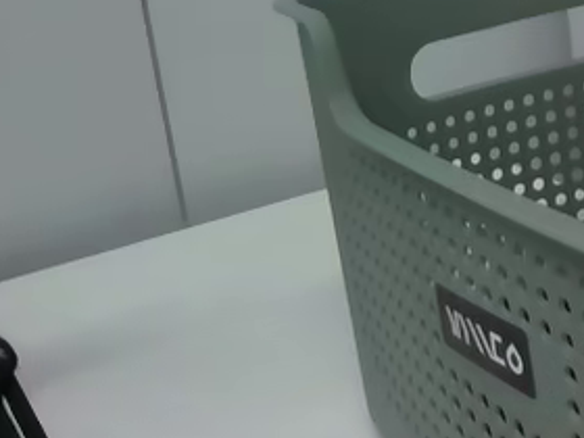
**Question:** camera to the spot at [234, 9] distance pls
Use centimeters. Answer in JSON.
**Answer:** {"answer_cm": 86.8}

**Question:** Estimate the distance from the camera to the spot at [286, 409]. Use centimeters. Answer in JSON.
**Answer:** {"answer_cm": 60.5}

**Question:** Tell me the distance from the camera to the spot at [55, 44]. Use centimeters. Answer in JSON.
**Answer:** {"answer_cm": 82.8}

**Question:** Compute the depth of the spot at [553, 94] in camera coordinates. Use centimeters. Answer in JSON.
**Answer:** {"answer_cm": 60.0}

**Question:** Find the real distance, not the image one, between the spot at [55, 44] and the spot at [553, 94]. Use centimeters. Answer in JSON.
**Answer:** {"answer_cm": 36.6}

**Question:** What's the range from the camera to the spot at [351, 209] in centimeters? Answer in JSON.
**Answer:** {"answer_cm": 49.2}

